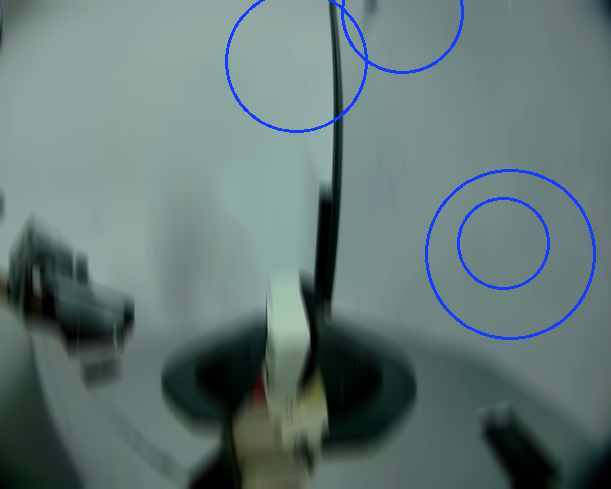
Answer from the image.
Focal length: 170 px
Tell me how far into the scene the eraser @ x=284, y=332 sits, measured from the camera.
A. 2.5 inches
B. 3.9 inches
B
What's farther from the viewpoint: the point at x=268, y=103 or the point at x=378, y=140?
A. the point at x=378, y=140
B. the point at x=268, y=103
B
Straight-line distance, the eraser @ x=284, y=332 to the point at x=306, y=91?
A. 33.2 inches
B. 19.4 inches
A
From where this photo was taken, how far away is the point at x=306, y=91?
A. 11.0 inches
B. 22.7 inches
B
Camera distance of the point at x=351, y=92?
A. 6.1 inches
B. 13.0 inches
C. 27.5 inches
A
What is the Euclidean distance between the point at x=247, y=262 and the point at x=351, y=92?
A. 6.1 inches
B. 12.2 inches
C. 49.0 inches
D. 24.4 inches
D
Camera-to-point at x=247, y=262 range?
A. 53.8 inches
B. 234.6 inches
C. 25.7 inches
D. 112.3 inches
C
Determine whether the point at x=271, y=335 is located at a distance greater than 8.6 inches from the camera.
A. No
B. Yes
A
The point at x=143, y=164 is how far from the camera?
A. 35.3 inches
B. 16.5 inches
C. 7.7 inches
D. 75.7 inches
B
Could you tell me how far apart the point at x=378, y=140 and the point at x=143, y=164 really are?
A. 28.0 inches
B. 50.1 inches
A
